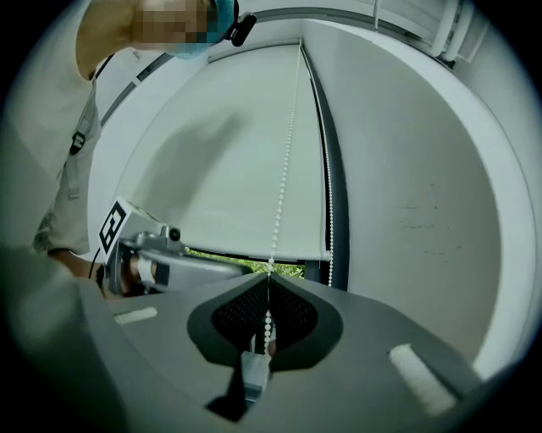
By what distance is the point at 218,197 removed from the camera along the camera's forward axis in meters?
0.266

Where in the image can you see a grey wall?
(406,170)

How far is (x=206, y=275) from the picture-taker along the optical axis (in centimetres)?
9.0

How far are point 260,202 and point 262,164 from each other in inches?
3.57

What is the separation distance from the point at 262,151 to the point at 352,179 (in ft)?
0.680

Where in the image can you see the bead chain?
(284, 172)

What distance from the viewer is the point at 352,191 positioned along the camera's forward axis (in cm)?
22.3

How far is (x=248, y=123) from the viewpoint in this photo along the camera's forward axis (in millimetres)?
317

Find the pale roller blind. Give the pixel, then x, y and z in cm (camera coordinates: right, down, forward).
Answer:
(221,170), at (-11.8, -10.3, 28.3)

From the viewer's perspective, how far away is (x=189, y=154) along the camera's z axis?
0.996ft

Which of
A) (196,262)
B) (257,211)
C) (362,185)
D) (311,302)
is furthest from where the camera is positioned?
(257,211)

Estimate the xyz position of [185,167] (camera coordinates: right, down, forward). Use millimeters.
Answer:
(-232, -126, 294)

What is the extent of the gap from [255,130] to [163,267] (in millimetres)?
351

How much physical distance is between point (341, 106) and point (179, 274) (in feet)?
1.416

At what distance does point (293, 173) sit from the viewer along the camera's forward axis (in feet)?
0.887

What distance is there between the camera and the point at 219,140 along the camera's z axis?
30.7 cm

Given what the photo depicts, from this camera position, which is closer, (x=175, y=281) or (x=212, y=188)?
(x=175, y=281)

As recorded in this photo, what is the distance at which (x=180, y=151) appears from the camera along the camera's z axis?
0.309m

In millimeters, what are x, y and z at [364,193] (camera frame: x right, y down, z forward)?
(150, -33, 178)

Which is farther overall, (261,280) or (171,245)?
(171,245)
